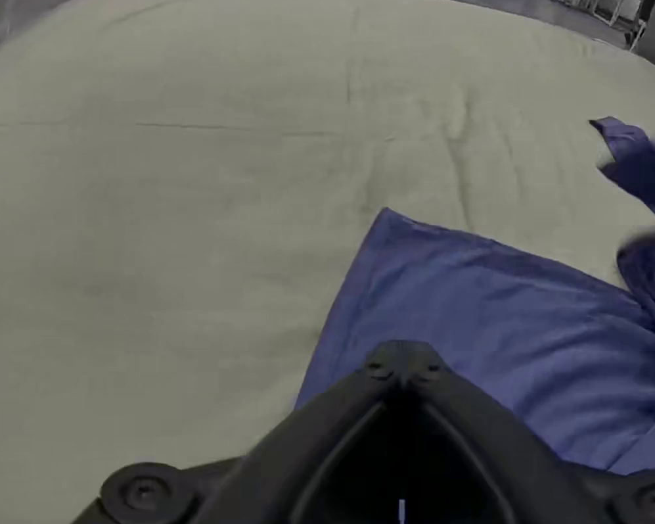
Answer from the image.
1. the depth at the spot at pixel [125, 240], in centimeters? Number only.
28.4
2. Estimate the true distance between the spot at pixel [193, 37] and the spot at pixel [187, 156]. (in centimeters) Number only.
34.8
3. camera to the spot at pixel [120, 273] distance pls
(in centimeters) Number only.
26.5
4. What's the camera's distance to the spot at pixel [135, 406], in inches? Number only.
8.2
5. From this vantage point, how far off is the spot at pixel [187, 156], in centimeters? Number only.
34.9
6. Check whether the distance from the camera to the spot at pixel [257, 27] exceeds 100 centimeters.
No.
